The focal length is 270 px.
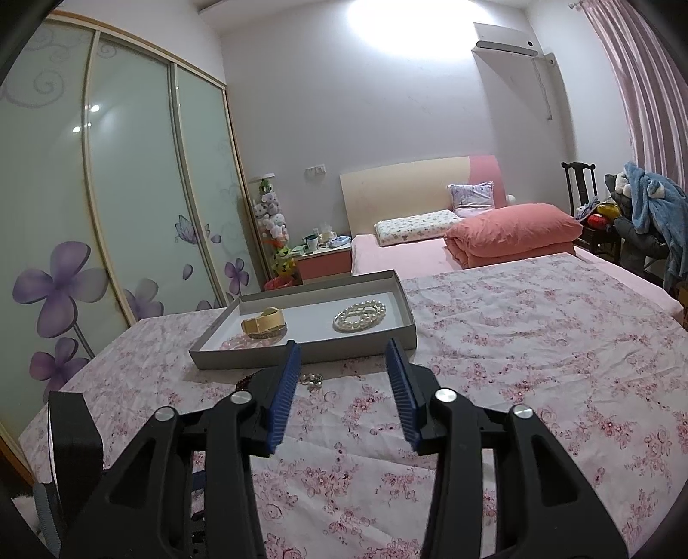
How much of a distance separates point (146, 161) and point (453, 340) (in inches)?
65.26

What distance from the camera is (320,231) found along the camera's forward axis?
7.855 ft

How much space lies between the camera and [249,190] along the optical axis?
2.27 meters

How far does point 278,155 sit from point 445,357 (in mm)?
2397

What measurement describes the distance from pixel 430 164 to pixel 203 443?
7.969ft

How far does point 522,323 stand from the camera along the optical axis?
0.978 ft

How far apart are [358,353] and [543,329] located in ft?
0.82

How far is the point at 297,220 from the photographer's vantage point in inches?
94.66

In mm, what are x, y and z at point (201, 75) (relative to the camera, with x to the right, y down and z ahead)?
(-1205, -1737, 1500)

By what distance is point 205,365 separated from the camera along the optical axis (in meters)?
0.35

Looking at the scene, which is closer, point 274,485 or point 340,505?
point 340,505

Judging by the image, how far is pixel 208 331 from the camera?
41.2 centimetres

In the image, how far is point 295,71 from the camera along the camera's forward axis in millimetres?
1914

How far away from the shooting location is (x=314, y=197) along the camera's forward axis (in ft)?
7.63

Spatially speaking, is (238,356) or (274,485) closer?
(274,485)

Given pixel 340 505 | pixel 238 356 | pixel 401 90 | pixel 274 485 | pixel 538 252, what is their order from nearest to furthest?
pixel 340 505 → pixel 274 485 → pixel 238 356 → pixel 538 252 → pixel 401 90

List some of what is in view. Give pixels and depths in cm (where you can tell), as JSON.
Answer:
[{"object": "pearl bracelet", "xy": [360, 316]}, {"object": "tan strap", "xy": [263, 326], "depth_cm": 36.8}]

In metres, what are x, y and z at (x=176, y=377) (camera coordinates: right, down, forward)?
(-0.266, 0.157, 0.342)
